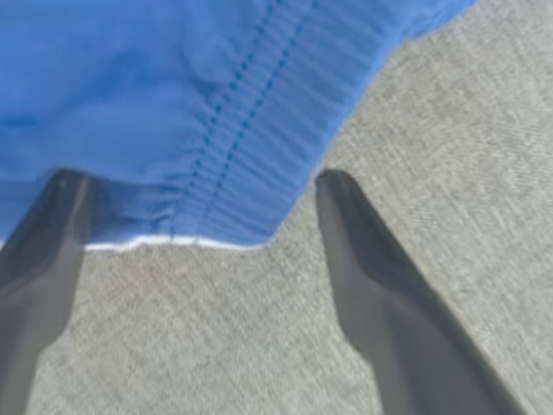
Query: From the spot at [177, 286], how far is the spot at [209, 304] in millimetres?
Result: 9
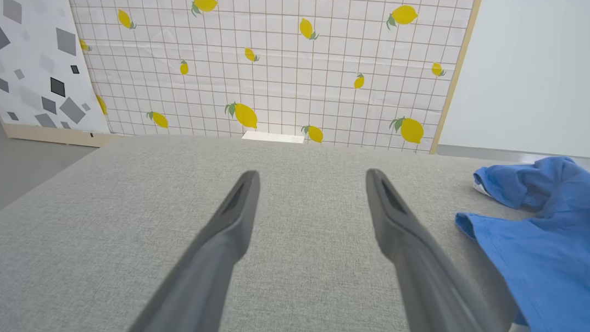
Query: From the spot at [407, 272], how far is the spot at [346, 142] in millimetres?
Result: 927
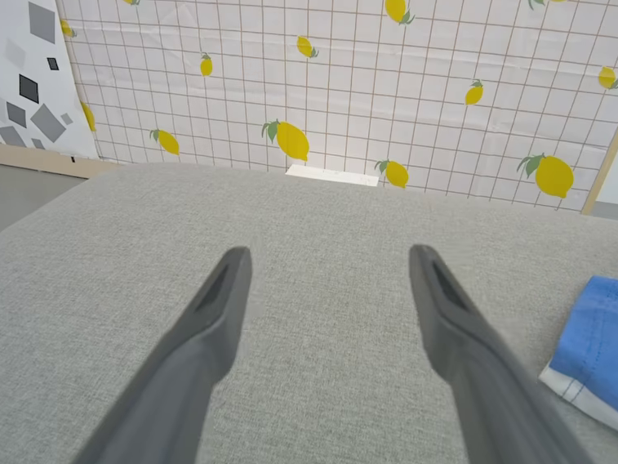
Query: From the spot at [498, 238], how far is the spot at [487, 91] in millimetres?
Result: 577
